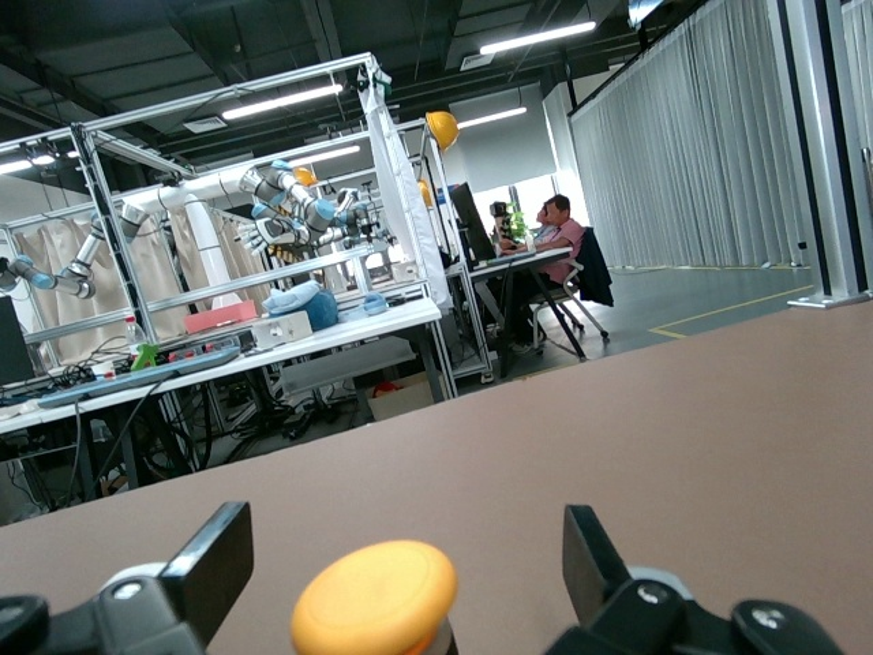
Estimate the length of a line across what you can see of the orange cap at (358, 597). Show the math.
Physical size ~ 3.6 cm
Opposite edges: (299, 597), (456, 597)
Apparent size = 456 - 299 = 157 px
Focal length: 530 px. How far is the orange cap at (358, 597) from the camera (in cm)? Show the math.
Distance from the camera = focal length * physical size / apparent size = 530 * 3.6 / 157 = 12.2 cm
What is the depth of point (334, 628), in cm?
10.8
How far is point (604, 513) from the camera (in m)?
0.26
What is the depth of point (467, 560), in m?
0.26
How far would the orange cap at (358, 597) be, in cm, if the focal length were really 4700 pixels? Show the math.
Distance from the camera = focal length * physical size / apparent size = 4700 * 3.6 / 157 = 107.8 cm
